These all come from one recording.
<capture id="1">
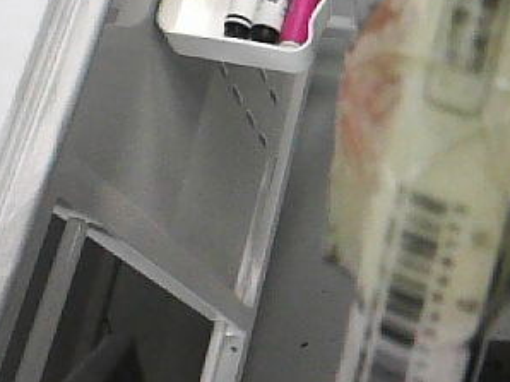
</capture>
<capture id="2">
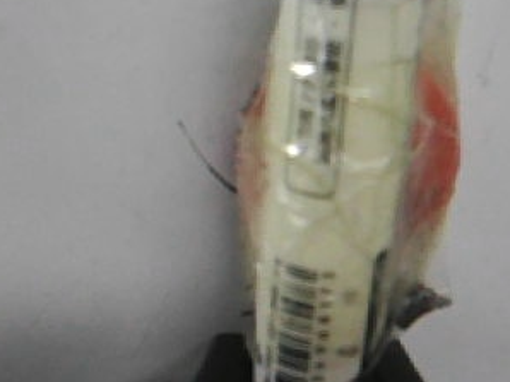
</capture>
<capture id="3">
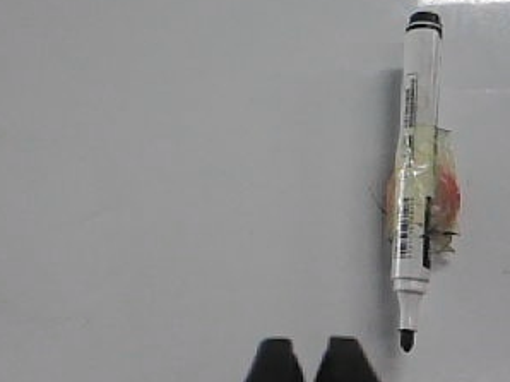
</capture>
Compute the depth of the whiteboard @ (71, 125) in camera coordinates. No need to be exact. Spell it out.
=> Three hundred seventy-one millimetres
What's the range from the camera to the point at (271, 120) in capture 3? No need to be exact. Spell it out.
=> Three hundred sixty-five millimetres
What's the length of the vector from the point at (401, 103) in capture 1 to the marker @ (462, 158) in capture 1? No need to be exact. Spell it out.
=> Nine millimetres
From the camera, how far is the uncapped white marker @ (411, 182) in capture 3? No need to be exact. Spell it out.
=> Three hundred twenty-nine millimetres
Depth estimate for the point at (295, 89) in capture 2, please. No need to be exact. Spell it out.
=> Eighty-nine millimetres
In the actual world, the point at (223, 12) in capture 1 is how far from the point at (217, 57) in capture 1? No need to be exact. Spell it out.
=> Twenty-five millimetres
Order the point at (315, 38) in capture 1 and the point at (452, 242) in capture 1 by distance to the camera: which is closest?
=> The point at (452, 242) in capture 1
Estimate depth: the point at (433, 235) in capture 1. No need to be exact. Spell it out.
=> Eighty-five millimetres
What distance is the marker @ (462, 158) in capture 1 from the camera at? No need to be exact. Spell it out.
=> Eighty-four millimetres
